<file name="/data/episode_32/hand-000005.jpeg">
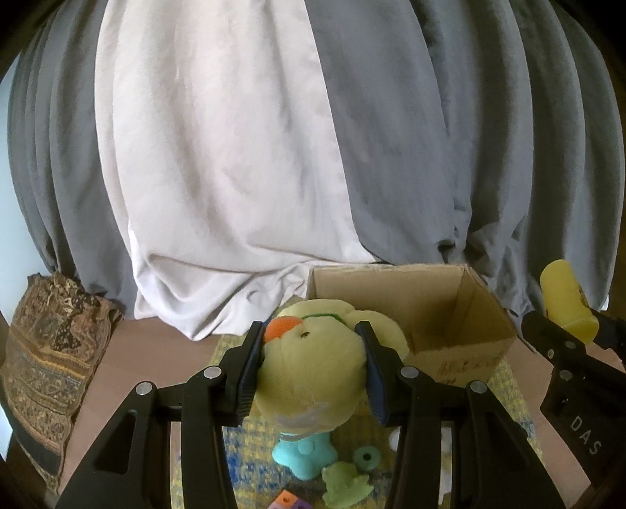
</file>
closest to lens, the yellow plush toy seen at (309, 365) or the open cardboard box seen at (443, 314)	the yellow plush toy
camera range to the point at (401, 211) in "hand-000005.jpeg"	0.375 m
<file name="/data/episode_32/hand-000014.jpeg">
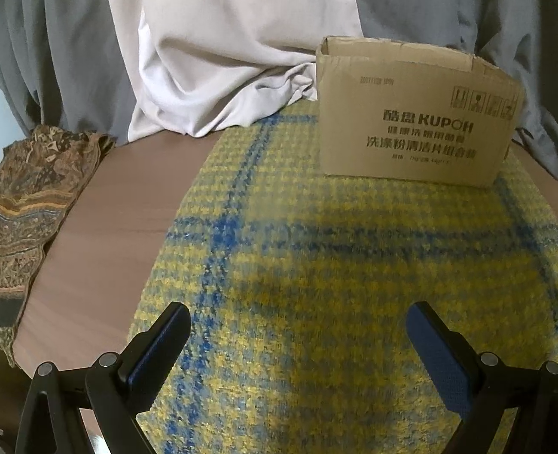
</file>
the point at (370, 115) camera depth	0.242 m
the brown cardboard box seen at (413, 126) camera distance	0.236 m
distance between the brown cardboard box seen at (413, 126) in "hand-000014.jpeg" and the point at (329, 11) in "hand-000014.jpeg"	0.303 m
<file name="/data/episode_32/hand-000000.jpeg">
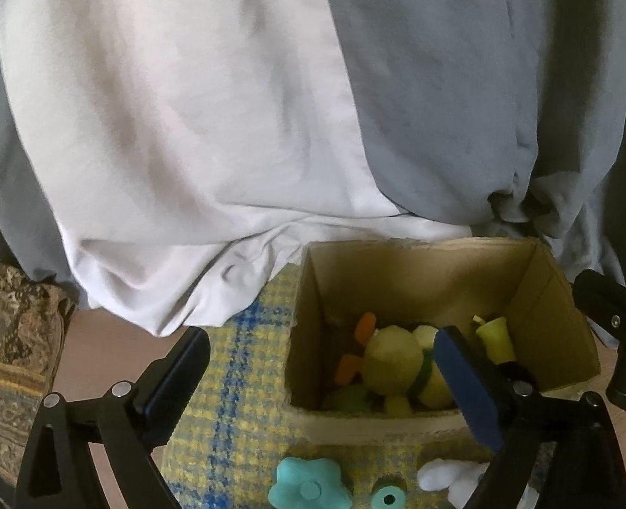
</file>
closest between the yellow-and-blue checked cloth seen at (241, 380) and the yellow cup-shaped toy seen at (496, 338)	the yellow cup-shaped toy
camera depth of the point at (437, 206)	0.362 m
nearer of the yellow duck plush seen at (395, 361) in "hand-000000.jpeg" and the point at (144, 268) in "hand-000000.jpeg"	the yellow duck plush seen at (395, 361) in "hand-000000.jpeg"
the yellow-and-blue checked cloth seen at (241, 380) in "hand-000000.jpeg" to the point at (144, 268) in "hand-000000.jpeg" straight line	0.194 m
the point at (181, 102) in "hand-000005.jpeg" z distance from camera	0.258 m
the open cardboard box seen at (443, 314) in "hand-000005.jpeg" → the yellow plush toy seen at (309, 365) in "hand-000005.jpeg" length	0.331 m
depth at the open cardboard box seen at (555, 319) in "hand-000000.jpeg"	0.187 m
